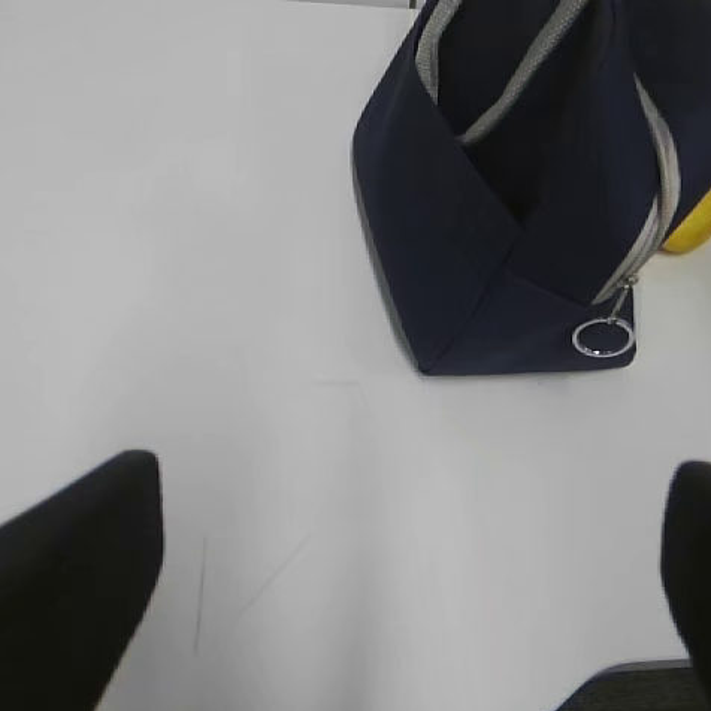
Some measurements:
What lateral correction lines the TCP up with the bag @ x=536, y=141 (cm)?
right by 5.7 centimeters
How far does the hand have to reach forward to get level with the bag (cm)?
25.4 centimeters
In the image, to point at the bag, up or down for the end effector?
up
